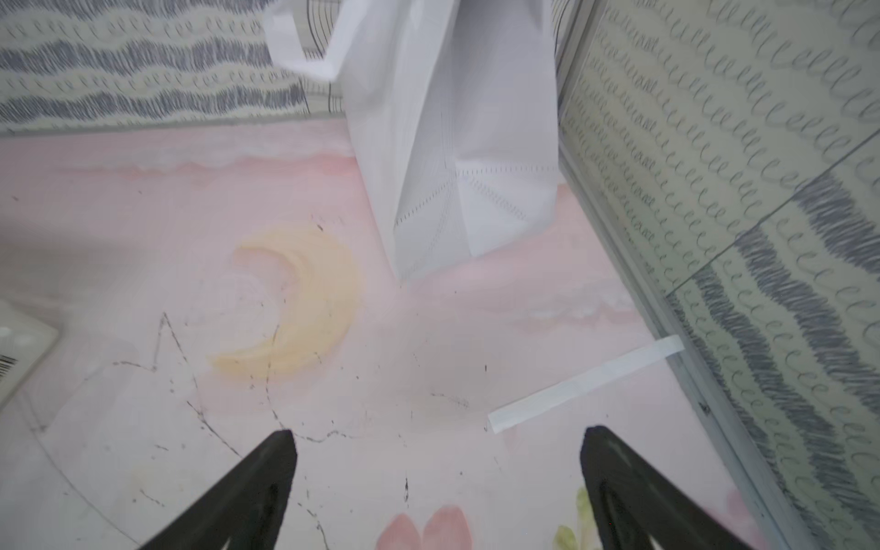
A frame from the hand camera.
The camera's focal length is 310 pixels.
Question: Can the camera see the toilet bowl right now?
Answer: no

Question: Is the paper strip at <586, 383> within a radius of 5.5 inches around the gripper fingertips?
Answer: no

